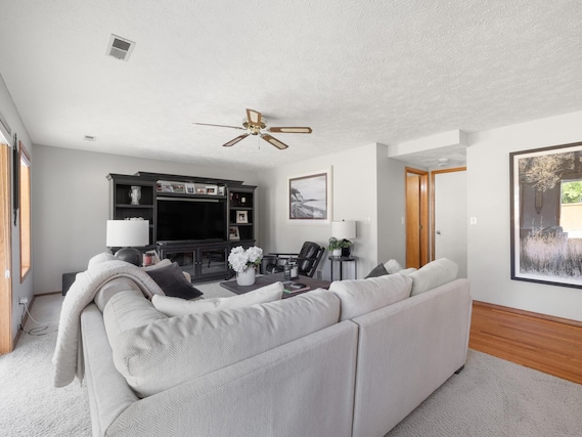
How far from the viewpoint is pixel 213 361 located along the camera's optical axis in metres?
0.97

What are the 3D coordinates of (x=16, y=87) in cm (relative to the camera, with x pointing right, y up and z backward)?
(-241, 115, -265)

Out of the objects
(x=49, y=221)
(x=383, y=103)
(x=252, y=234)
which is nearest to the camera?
(x=383, y=103)

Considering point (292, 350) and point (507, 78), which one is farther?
point (507, 78)

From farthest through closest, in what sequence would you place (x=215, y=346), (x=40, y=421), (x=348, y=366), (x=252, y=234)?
(x=252, y=234), (x=40, y=421), (x=348, y=366), (x=215, y=346)

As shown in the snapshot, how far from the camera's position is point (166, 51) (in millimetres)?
2061

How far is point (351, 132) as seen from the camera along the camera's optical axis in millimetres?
3930

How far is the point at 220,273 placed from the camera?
18.9ft

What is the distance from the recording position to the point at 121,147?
477cm

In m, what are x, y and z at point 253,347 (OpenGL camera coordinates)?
(-0.14, -0.47, -1.07)

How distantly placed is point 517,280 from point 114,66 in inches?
187

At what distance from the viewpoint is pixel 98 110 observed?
3148 millimetres

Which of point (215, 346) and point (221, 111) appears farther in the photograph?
point (221, 111)

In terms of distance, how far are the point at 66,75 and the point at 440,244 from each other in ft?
18.8

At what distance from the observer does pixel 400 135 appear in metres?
4.07

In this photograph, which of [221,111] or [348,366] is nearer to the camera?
[348,366]

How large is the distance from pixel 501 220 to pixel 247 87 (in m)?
3.49

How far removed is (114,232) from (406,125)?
11.7 feet

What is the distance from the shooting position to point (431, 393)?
1907 millimetres

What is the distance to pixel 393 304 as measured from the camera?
1.65m

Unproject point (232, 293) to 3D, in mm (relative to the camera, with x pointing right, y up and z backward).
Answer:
(-628, -809, -3187)

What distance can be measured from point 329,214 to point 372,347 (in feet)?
12.7

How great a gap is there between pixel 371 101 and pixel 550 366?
2770 mm
